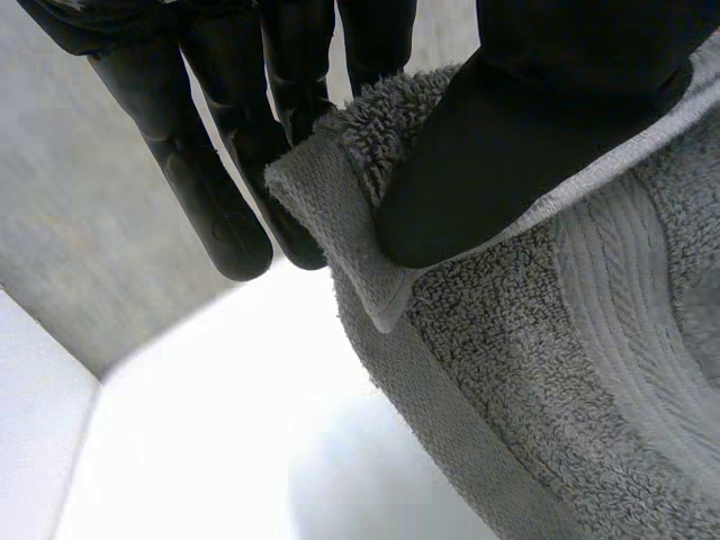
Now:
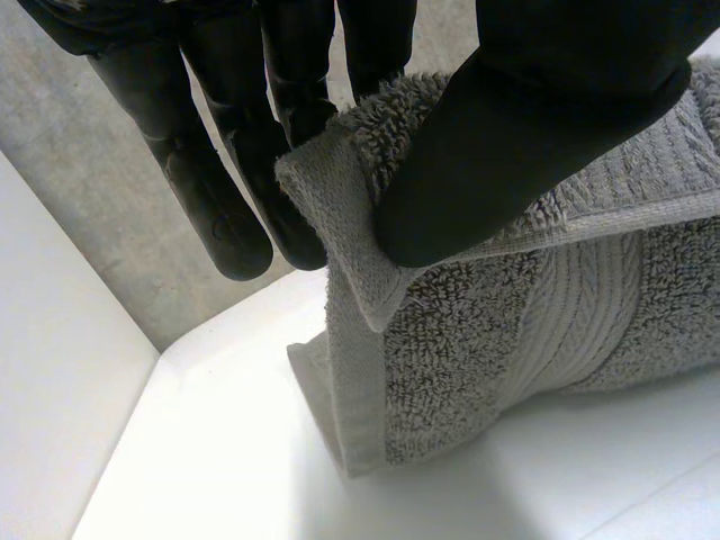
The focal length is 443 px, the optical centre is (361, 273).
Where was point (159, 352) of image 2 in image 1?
[99, 382]
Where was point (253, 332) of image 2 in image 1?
[199, 362]
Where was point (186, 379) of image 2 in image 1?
[133, 416]
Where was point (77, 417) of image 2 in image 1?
[22, 476]
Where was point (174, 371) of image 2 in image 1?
[120, 406]
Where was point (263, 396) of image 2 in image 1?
[217, 439]
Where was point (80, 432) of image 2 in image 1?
[28, 490]
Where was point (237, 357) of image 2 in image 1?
[185, 391]
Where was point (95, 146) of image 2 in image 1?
[7, 177]
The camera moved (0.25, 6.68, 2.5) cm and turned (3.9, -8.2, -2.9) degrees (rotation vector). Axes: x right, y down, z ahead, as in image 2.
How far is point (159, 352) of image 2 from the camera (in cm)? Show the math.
In image 1: (99, 382)
Lens distortion: small
Without the rotation = (99, 382) rotated by (-3.9, 8.2, 2.9) degrees = (169, 394)
Disparity in y = 394 - 352 = 42 px
Pixels from centre = 394 - 273 = 121 px
Depth = (focal length × move down - pixels from centre × move ahead) / disparity = (443 × 6.68 - 121 × 2.5) / 42 = (2959.24 - 302.5) / 42 = 2656.74 / 42 = 63.3 cm
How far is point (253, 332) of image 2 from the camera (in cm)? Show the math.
In image 1: (199, 362)
Lens distortion: small
Without the rotation = (199, 362) rotated by (-3.9, 8.2, 2.9) degrees = (261, 383)
Disparity in y = 383 - 332 = 51 px
Pixels from centre = 383 - 273 = 110 px
Depth = (focal length × move down - pixels from centre × move ahead) / disparity = (443 × 6.68 - 110 × 2.5) / 51 = (2959.24 - 275) / 51 = 2684.24 / 51 = 52.6 cm
